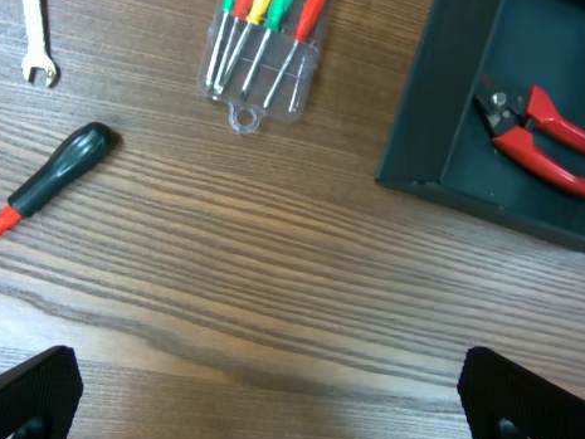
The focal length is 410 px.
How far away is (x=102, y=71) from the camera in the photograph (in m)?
0.258

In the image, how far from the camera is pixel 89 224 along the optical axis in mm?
268

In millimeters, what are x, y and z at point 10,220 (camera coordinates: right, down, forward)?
(-177, 1, 246)

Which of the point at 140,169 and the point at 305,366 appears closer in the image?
the point at 140,169

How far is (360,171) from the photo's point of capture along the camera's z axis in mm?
303

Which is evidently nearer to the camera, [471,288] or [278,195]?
[278,195]

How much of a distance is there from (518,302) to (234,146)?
26.5 cm

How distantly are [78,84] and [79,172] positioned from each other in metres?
0.058

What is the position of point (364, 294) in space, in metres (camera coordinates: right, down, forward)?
(0.054, 0.058, 0.315)

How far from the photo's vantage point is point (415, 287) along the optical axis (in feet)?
1.063

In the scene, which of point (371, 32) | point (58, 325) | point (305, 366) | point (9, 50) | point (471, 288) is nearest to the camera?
point (9, 50)

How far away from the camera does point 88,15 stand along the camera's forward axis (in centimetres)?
25.3

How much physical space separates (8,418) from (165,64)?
243 mm

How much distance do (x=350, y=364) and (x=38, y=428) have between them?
0.270 meters

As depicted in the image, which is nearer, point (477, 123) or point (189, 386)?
point (189, 386)

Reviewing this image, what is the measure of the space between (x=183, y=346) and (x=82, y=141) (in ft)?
0.511

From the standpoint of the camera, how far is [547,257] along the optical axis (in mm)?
345

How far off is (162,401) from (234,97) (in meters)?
0.223

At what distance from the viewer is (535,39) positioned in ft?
1.044

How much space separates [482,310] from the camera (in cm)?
34.0

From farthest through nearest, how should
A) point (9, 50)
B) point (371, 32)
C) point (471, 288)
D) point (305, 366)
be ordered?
point (471, 288) → point (305, 366) → point (371, 32) → point (9, 50)

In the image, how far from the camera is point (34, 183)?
24.4 centimetres

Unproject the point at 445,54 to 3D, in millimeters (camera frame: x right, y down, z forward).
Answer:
(99, -106, 268)
